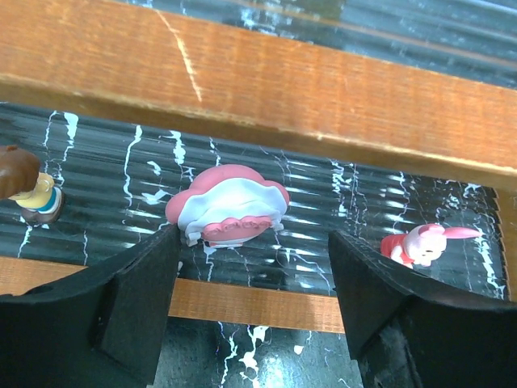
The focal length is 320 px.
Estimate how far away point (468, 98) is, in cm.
6.5
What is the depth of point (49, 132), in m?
0.206
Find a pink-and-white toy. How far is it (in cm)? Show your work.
Location: (229, 205)
Opposite edges: (178, 225), (280, 185)
Apparent span = √((280 − 178)² + (225 − 185)²) = 110 px
Real span ≈ 5.0 cm
Distance = focal length × real span ÷ apparent span = 320 × 5.0 ÷ 110 = 14.5 cm
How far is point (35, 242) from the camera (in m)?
0.184
